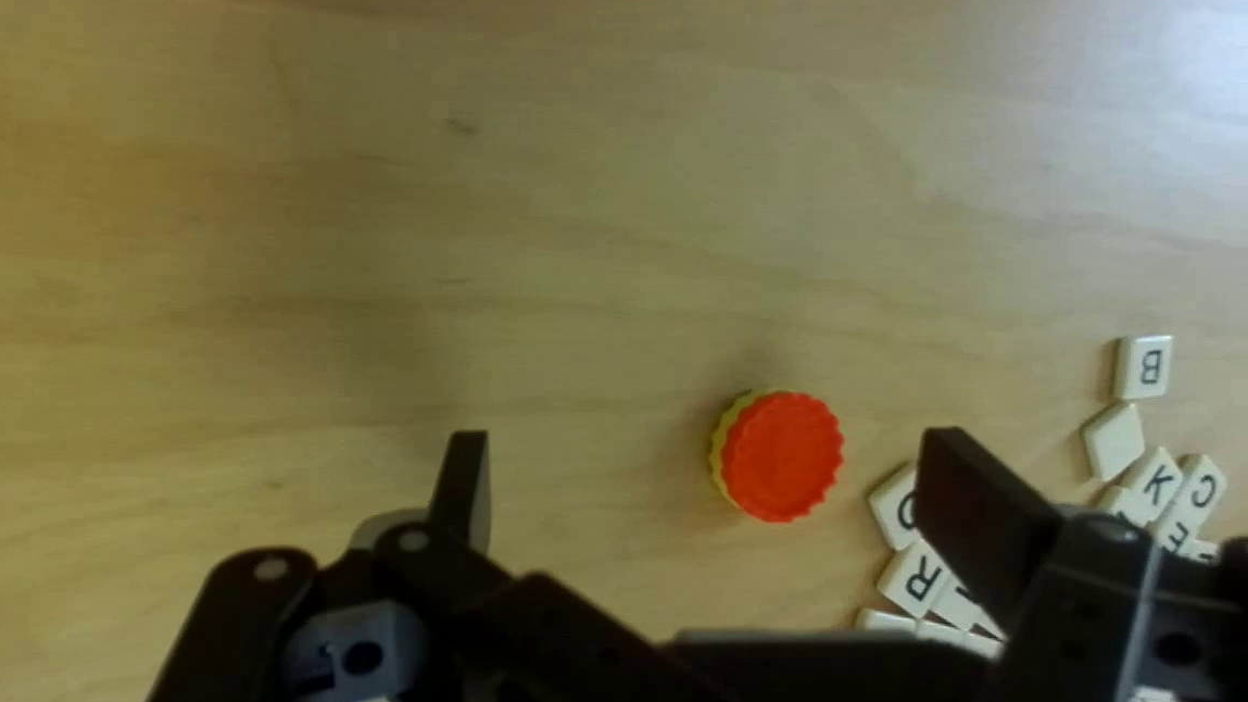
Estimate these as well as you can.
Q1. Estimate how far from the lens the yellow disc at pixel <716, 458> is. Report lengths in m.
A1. 0.191

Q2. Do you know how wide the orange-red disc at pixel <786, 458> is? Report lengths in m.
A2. 0.034

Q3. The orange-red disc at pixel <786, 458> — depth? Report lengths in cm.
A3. 19.0

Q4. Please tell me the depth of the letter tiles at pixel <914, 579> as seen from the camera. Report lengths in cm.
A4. 22.2

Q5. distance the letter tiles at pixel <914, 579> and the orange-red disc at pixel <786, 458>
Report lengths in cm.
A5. 6.7

